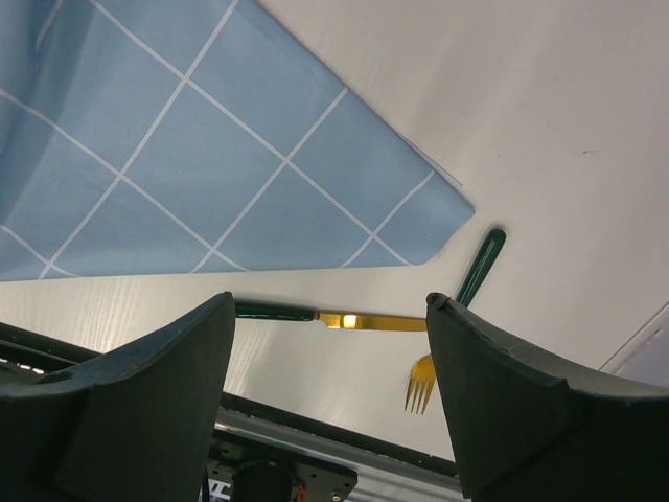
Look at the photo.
**is the cloth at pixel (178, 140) on the gripper's right side**
No

**how far do the fingers have to go forward to get to the green-handled gold fork at pixel (423, 375)
Give it in mm.**
69 millimetres

**left or right for the green-handled gold fork at pixel (423, 375)**
Right

